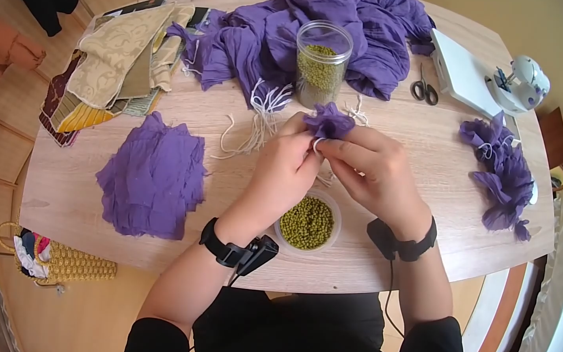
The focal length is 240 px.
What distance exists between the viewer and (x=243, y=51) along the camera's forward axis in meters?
0.393

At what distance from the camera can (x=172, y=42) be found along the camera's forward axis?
45.0 centimetres

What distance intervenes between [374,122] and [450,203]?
22.0 centimetres

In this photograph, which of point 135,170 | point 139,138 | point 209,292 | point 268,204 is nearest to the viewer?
point 268,204

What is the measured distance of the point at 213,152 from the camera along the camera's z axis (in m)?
0.415

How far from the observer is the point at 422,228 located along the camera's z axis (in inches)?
10.24

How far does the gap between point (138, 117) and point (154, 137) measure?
0.078 meters

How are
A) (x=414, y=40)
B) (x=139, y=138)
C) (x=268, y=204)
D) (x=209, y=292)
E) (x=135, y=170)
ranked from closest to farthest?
(x=268, y=204) → (x=209, y=292) → (x=135, y=170) → (x=139, y=138) → (x=414, y=40)

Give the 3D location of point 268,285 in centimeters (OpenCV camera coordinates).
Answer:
(-1.6, 17.3, 35.9)

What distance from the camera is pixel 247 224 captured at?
28.3 cm

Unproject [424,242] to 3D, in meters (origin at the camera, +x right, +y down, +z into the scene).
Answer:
(0.186, 0.084, 0.263)

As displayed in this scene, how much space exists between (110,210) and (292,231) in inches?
13.15

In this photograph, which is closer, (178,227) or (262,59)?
(178,227)

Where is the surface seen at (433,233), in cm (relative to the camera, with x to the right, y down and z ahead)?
(20.3, 7.3, 26.8)

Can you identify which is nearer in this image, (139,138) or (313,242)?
(313,242)

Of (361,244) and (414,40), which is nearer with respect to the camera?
(361,244)

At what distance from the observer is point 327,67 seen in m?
0.363

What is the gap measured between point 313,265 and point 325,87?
11.11 inches

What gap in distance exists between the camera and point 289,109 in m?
0.430

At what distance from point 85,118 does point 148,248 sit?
0.342 metres

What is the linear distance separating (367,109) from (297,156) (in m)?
0.235

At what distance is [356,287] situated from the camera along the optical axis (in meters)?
0.357

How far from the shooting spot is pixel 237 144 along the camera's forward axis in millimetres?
416
